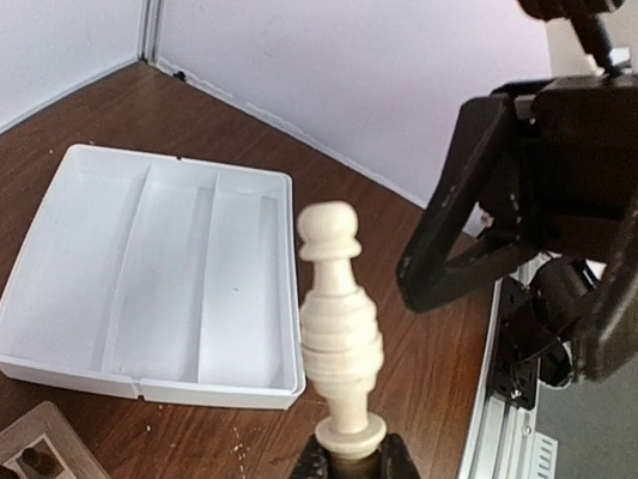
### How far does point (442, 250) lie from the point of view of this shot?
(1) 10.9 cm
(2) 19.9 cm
(1)

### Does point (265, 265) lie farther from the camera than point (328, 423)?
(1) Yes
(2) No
(1)

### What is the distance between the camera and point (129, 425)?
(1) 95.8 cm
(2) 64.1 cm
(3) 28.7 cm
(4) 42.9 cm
(3)

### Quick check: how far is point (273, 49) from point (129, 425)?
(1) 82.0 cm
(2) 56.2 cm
(2)

